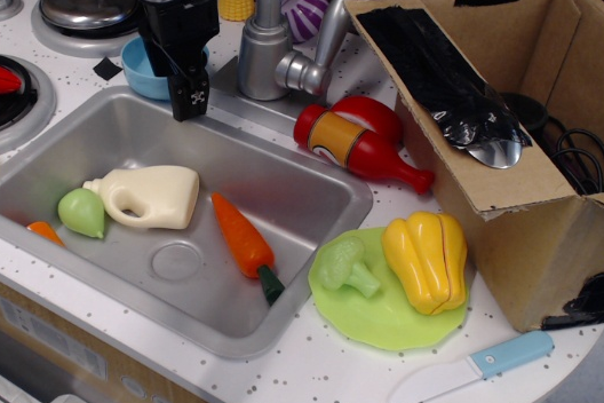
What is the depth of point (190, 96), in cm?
51.8
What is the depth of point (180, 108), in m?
0.535
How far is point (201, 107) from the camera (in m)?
0.556
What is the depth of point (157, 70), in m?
0.583
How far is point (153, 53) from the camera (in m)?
0.568
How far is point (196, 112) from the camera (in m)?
0.559
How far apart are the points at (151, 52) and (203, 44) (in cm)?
6.7
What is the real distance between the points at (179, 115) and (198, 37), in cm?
6.3
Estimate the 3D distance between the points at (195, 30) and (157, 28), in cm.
2.8
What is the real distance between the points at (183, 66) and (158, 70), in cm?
8.7
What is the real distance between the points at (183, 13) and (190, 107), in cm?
7.9
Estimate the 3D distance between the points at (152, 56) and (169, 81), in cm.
6.1
